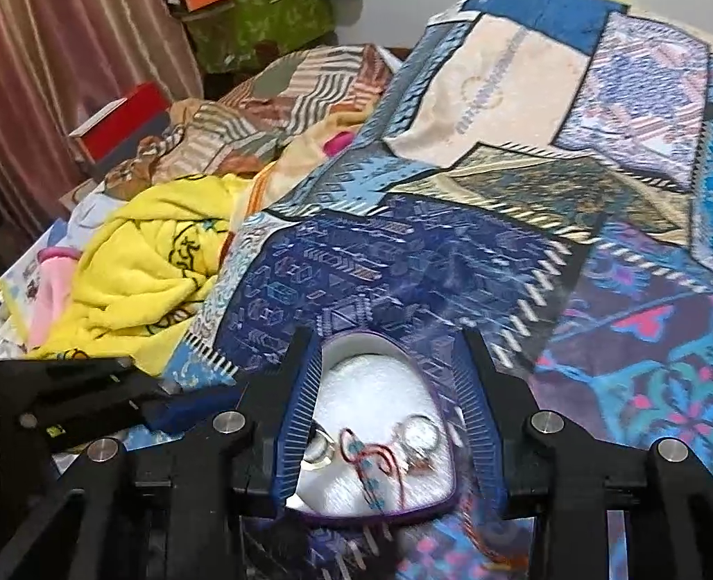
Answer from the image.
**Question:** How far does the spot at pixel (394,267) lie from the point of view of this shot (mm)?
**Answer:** 262 millimetres

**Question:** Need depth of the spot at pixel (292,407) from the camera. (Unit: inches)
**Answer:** 3.5 inches

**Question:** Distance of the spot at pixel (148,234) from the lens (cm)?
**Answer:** 45.2 centimetres

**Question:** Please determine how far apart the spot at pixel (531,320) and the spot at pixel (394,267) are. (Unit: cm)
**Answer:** 8.9 centimetres

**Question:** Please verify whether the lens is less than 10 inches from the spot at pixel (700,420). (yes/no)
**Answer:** Yes

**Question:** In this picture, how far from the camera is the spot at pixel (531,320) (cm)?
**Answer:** 22.3 centimetres

